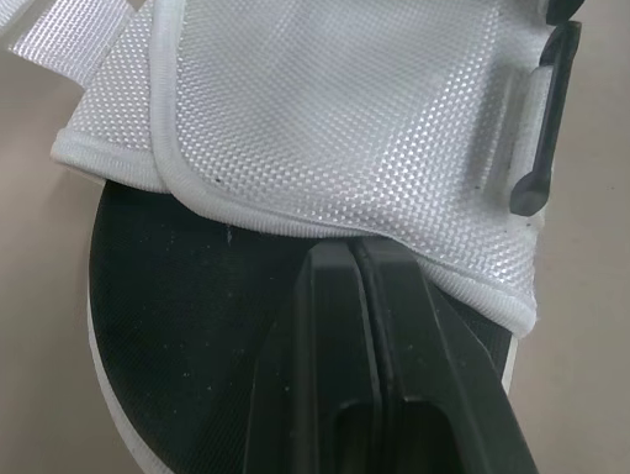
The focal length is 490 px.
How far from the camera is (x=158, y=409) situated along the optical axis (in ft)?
0.294

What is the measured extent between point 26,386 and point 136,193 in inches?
1.96

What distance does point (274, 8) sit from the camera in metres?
0.115

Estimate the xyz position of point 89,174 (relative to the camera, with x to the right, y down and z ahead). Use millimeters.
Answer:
(-51, -14, 110)

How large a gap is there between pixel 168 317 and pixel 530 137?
0.081m

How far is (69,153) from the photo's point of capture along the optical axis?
10.8 centimetres

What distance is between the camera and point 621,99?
6.12 inches

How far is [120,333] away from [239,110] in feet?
0.171

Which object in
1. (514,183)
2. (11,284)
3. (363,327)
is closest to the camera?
(363,327)

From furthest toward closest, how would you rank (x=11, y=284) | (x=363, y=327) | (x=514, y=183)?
(x=11, y=284) → (x=514, y=183) → (x=363, y=327)

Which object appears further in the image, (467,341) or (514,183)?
(514,183)

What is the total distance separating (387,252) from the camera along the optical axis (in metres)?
0.074

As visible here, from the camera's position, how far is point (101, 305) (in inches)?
3.99

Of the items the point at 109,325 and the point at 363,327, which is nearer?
the point at 363,327

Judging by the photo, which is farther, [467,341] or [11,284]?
[11,284]

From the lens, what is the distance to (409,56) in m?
0.106

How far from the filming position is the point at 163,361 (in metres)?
0.093

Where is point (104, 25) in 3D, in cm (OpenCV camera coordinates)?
(-5.6, -5.6, 12.7)

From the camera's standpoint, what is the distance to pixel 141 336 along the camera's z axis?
0.318ft

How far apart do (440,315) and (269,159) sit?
1.84 inches

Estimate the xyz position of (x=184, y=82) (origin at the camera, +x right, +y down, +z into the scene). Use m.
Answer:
(-0.029, -0.034, 0.107)
